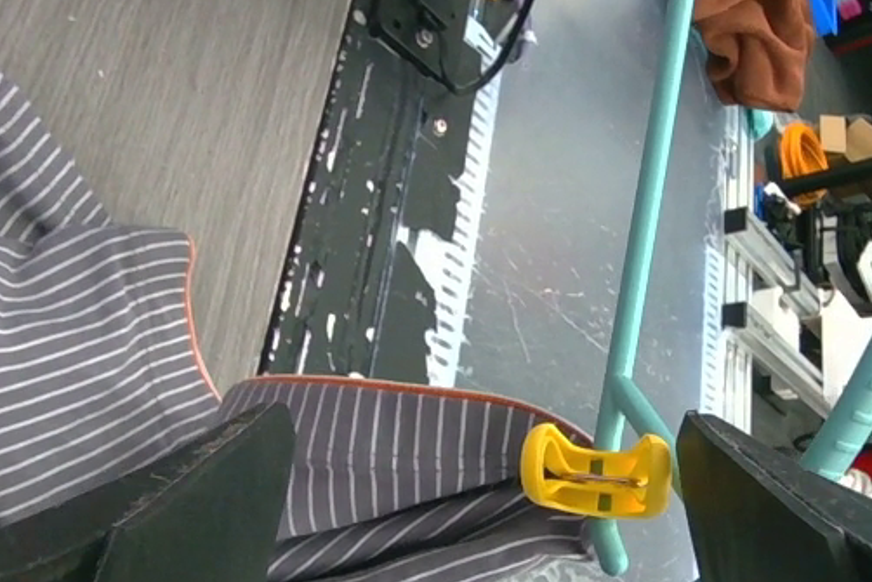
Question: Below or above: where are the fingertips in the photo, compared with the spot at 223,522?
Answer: above

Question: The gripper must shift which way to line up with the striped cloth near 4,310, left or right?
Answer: left

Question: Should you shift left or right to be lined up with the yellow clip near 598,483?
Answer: right

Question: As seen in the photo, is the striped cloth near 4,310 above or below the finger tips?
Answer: above

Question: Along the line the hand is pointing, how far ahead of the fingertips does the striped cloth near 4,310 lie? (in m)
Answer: 0.090 metres

